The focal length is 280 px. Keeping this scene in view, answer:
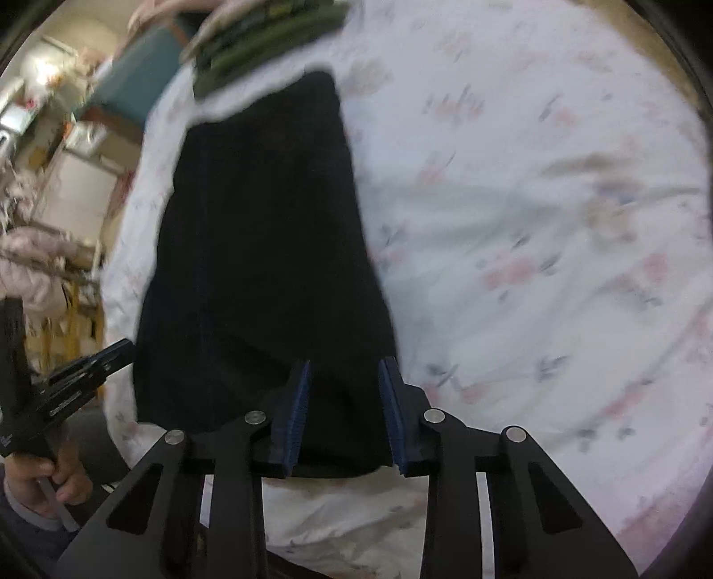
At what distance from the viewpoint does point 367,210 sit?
17.5 cm

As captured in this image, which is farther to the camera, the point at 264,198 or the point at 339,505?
the point at 264,198

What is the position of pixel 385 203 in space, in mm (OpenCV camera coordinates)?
(25, -60, 171)

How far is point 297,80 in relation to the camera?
0.741 ft

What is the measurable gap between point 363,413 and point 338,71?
1.052 feet

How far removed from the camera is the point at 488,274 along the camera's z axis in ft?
0.45

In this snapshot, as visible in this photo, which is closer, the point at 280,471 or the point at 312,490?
the point at 280,471

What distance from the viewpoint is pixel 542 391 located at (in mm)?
113

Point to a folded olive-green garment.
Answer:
(267, 40)

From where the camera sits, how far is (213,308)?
0.640ft

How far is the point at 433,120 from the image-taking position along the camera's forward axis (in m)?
0.17

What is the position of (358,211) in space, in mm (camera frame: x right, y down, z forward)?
(8, -56, 175)

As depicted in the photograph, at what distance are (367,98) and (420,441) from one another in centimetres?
25.5

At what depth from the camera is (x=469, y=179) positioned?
151 millimetres

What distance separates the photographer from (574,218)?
0.12 meters

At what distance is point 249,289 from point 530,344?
18.2 centimetres

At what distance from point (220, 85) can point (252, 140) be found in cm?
24.6

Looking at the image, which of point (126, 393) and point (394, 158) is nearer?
point (394, 158)
